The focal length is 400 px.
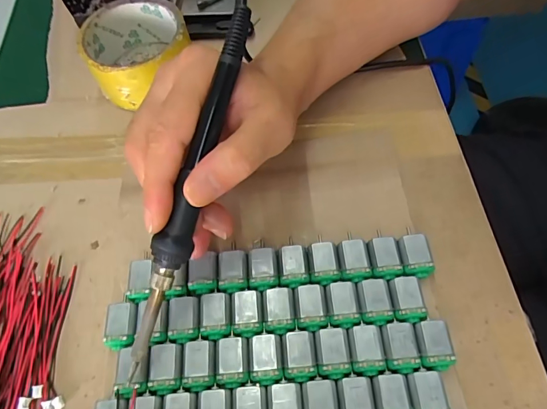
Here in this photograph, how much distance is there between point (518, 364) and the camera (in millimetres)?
235

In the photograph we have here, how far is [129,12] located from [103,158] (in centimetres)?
13.2

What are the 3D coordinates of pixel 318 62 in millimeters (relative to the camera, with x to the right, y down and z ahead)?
(32, -99, 281)

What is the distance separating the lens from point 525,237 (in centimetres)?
38.0

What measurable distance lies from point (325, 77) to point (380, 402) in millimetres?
215

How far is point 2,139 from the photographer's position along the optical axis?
334 millimetres

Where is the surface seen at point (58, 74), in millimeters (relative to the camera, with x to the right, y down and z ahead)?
(-194, -117, 365)

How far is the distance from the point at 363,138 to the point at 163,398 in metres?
0.223

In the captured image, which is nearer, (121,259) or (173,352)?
(173,352)

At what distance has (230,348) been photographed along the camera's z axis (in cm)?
23.6

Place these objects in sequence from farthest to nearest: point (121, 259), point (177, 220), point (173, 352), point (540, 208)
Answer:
point (540, 208), point (121, 259), point (173, 352), point (177, 220)

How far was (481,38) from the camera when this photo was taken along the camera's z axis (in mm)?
1193

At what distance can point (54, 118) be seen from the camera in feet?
1.118

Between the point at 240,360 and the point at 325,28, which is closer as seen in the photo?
the point at 240,360

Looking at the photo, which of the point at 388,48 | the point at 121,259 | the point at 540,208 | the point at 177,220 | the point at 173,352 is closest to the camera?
the point at 177,220

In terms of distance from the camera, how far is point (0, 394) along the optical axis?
0.239m

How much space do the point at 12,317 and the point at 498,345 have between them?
302 millimetres

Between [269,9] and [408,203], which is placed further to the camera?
[269,9]

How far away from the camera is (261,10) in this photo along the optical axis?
38.6cm

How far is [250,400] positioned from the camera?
22.1cm

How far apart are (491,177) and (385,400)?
270mm

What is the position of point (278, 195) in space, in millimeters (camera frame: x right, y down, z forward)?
(4, -7, 295)

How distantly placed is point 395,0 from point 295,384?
10.94 inches
